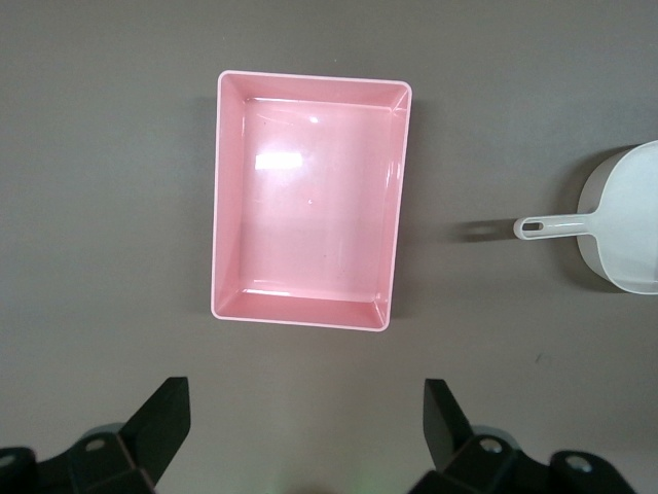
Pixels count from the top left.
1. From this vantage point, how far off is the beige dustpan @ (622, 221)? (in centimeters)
around 60.8 cm
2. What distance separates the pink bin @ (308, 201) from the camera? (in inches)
around 24.0 in
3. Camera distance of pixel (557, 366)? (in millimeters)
around 648 mm
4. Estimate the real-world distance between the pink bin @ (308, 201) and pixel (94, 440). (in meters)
around 0.521 m
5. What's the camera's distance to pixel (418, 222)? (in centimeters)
around 61.4 cm
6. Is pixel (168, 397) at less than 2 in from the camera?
no
